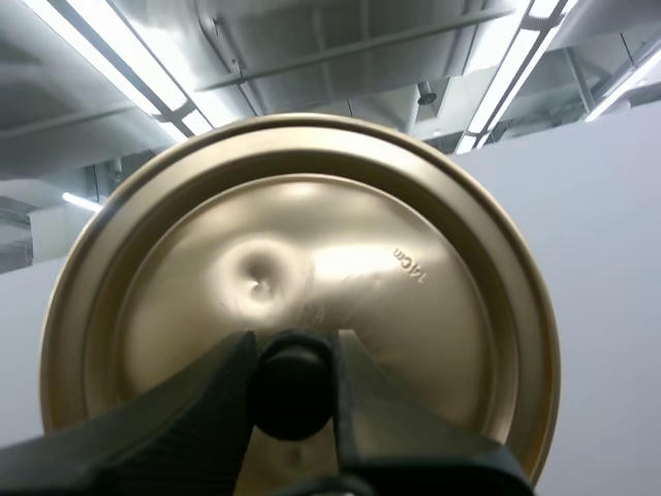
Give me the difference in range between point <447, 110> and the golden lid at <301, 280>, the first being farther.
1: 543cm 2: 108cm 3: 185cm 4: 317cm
4
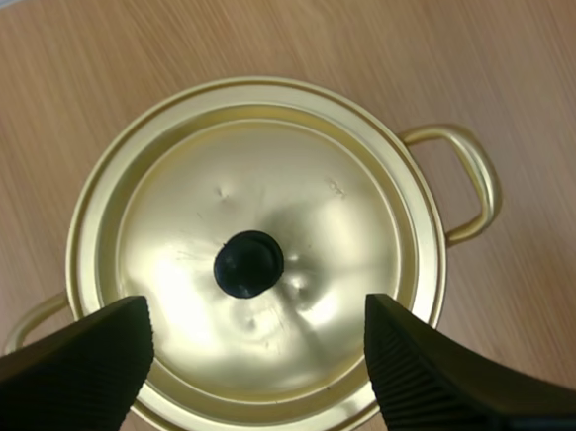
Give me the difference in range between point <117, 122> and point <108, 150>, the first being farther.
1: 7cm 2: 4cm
1
